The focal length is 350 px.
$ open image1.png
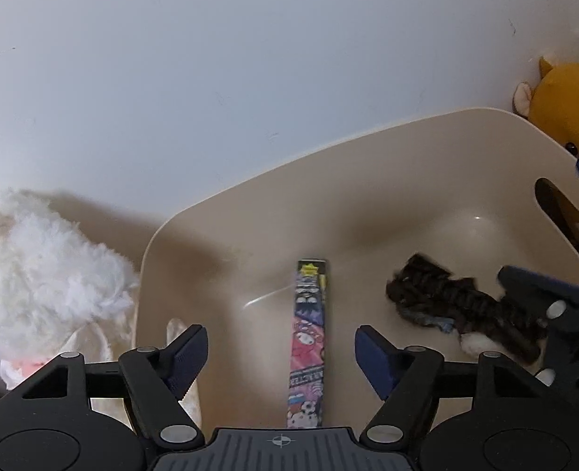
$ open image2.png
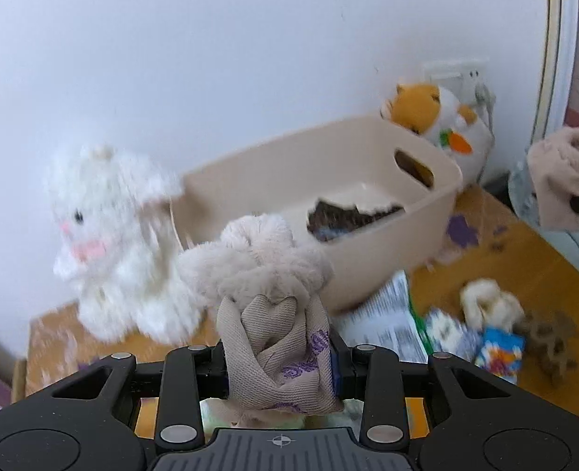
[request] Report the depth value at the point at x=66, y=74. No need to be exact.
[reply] About 28cm.
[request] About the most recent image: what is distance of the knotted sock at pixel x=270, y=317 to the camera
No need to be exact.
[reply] About 12cm.
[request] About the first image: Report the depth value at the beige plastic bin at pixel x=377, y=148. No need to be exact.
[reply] About 24cm.
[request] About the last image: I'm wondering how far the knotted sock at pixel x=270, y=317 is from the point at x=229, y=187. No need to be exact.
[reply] About 35cm.
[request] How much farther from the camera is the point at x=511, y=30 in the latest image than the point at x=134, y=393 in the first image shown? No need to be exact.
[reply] 45cm.
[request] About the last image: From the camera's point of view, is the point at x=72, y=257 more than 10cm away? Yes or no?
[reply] Yes.
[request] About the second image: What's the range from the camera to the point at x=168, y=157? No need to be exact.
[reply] About 40cm.
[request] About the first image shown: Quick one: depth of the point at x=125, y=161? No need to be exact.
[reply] About 23cm.
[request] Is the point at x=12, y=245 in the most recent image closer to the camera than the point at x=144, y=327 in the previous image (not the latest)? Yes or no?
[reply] No.
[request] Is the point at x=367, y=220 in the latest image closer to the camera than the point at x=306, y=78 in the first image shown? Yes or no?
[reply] No.
